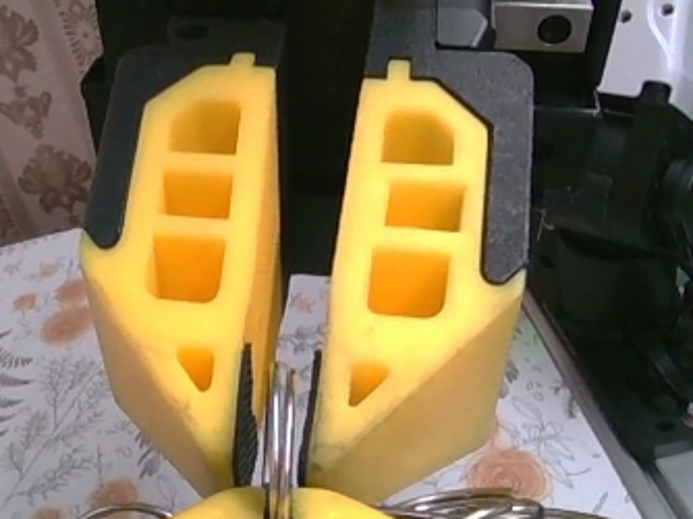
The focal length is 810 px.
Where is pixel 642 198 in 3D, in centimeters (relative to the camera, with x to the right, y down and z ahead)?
(13.6, -2.9, 38.8)

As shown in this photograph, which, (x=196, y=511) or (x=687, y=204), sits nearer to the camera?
(x=196, y=511)

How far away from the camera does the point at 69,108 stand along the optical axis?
0.680m

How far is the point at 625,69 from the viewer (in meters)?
0.392

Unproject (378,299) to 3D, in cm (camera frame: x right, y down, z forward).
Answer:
(0.4, 0.6, 11.5)

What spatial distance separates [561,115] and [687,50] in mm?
267

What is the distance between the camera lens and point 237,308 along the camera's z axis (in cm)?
10.8

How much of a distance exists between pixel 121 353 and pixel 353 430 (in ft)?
0.114

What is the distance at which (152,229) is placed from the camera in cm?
11.3

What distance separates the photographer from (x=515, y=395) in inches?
18.18

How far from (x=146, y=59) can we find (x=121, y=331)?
0.048 meters

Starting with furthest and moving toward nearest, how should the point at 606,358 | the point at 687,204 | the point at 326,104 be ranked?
the point at 606,358, the point at 687,204, the point at 326,104

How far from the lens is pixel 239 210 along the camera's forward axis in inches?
4.51

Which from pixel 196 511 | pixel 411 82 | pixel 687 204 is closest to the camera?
pixel 196 511

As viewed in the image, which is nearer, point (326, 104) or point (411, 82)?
point (411, 82)

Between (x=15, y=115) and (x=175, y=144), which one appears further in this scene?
(x=15, y=115)

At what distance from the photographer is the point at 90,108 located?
164mm

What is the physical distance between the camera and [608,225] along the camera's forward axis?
402mm

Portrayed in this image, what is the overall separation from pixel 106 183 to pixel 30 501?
0.393m

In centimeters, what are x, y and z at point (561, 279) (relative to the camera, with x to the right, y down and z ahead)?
(11.9, 1.1, 46.7)

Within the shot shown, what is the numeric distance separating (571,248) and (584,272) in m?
0.015

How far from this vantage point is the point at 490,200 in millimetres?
115
